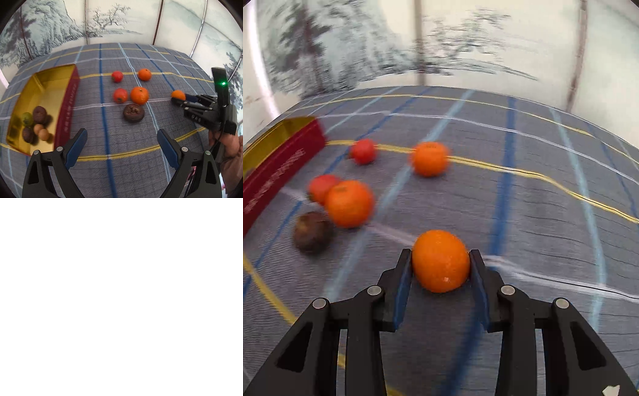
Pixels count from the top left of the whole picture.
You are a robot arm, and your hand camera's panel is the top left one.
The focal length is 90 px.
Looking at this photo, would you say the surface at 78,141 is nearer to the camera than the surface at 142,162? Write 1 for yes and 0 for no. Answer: 1
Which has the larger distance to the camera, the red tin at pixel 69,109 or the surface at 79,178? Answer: the red tin at pixel 69,109
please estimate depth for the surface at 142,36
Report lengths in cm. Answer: 54.6cm
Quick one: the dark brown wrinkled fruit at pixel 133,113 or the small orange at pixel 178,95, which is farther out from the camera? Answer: the small orange
